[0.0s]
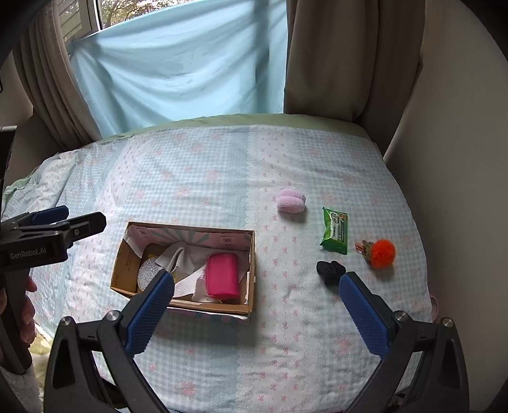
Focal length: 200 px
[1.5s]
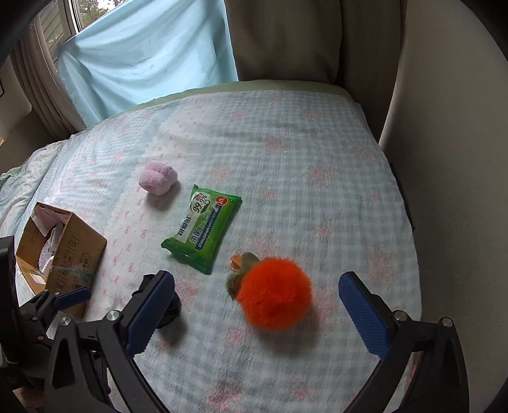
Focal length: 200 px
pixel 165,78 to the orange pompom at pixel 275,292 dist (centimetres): 109.2
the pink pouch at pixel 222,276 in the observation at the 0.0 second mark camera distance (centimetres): 39.6
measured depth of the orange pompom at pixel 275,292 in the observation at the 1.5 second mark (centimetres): 15.2
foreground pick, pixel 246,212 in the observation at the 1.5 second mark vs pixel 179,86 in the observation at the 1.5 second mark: pixel 246,212 in the observation at the 1.5 second mark
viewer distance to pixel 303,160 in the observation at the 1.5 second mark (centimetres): 32.1
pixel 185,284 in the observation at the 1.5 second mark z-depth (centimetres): 23.1
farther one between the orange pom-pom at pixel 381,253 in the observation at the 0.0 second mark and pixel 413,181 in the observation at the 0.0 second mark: pixel 413,181 in the observation at the 0.0 second mark
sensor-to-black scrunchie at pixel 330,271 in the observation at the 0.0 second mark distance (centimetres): 39.4
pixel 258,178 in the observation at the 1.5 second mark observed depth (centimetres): 31.3
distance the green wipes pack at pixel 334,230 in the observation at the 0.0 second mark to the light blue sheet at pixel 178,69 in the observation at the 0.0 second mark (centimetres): 103.5
